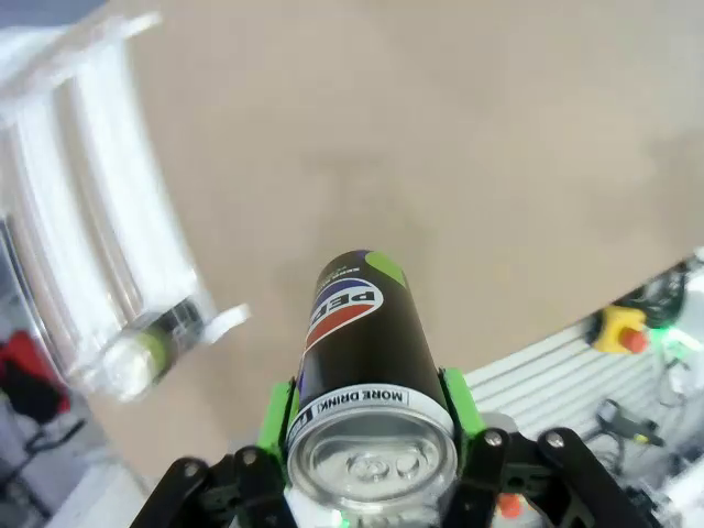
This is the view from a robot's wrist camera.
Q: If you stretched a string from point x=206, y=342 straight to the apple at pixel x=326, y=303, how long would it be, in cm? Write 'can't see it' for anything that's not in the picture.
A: can't see it
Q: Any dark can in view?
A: Yes.
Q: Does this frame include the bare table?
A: Yes.
